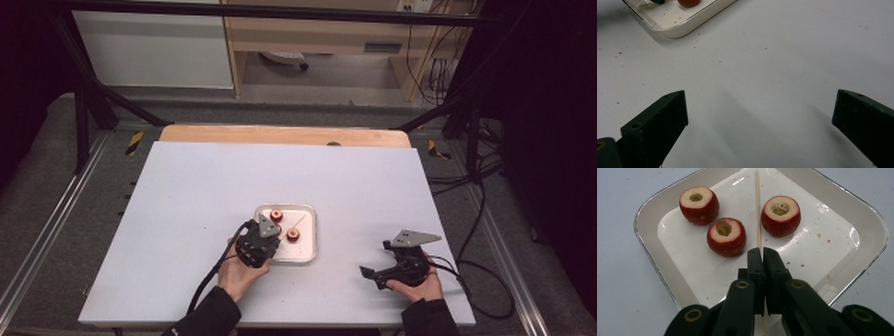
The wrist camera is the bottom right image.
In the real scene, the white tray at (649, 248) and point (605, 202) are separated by 9.5 cm, point to point.
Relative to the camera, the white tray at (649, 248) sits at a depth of 11.0 cm.
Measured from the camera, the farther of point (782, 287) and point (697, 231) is point (697, 231).
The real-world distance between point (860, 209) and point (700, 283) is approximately 13.6 cm.
